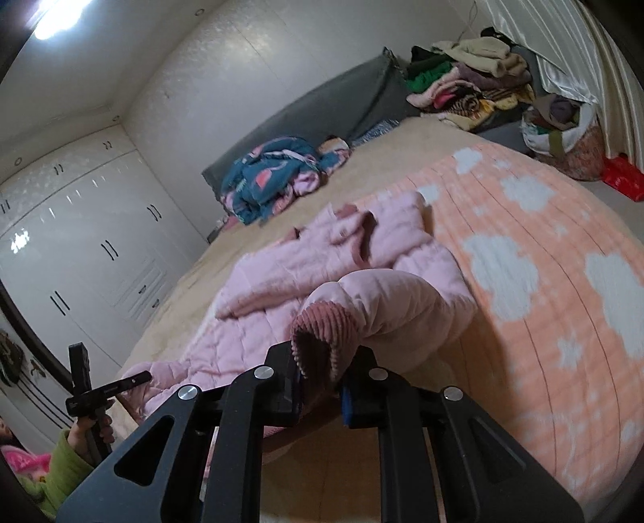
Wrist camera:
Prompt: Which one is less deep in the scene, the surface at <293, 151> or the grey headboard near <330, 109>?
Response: the surface at <293, 151>

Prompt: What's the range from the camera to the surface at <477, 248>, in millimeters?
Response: approximately 328 millimeters

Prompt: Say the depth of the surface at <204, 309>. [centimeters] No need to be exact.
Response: approximately 83 centimeters

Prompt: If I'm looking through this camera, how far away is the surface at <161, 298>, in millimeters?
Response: approximately 2184 millimeters

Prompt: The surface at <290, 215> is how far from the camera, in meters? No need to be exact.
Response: approximately 1.14 meters

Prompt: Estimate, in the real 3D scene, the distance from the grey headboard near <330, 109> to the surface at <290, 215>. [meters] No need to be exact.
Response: approximately 1.28 meters

